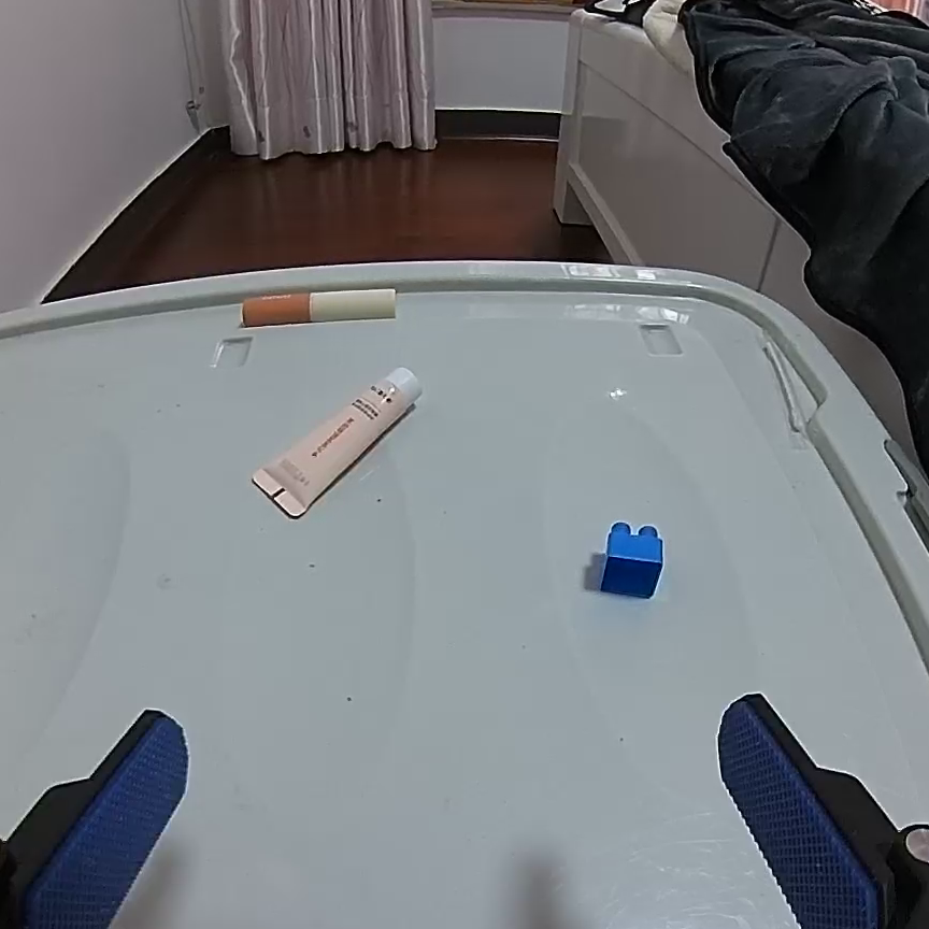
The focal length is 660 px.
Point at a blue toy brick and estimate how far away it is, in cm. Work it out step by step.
Position in the image: (632, 562)
Edges: (627, 596), (638, 529)
Size in pixels = sqrt((638 - 627)**2 + (596 - 529)**2) = 68 px
Real size ~ 2.4 cm
Depth = focal length * real size / size in pixels = 660 * 2.4 / 68 = 23.3 cm
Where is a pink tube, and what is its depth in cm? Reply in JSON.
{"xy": [340, 442], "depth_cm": 27.0}
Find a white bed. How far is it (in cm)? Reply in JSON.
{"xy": [644, 138], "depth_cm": 75.1}
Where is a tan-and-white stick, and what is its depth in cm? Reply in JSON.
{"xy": [322, 305], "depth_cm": 33.6}
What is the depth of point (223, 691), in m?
0.204
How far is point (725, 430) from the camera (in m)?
0.292
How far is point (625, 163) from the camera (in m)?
0.857
